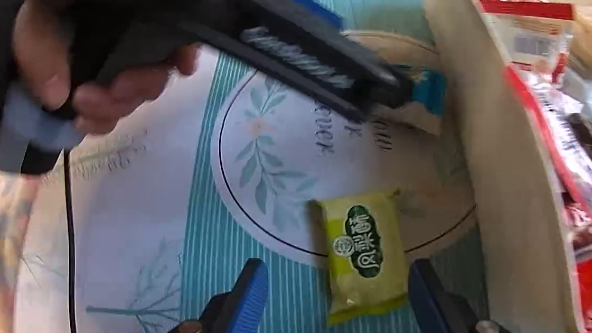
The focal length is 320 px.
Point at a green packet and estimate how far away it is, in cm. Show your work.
Position in the image: (367, 261)
Endpoints: (359, 195), (369, 314)
Size in pixels = √((369 - 359)² + (314 - 195)²) = 119 px
Actual size ≈ 6.3 cm
Distance from the camera = focal length × actual size / size in pixels = 320 × 6.3 / 119 = 16.9 cm
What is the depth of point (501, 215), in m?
0.133
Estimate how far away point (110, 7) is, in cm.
7.1
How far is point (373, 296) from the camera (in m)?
0.149
